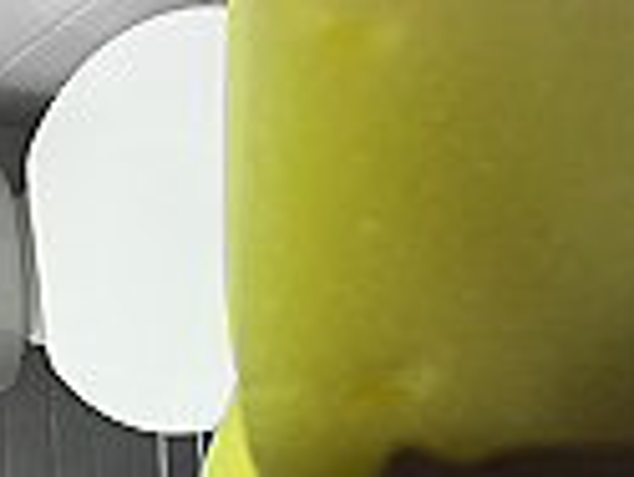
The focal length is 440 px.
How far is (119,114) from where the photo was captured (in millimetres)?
292

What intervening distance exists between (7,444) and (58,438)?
0.083 metres

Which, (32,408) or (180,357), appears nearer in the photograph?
(180,357)

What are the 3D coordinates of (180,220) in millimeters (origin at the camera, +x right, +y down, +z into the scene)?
(-85, -11, 268)

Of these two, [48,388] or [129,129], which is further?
[48,388]

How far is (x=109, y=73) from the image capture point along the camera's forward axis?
294 mm

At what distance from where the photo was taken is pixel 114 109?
29.3 cm

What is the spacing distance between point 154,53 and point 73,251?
0.161 meters

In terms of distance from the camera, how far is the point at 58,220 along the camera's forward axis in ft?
1.081

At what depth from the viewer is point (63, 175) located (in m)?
0.320

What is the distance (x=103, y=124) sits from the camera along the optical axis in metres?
0.298

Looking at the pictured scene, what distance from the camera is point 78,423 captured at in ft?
2.514

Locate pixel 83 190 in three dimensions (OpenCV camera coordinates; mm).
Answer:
(-173, -36, 312)

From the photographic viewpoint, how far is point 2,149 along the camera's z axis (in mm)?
721

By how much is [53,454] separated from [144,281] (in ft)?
2.175

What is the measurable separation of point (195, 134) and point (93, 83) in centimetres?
10.7

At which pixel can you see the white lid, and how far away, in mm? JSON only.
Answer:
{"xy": [124, 256], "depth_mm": 298}

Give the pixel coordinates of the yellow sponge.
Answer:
[464, 230]
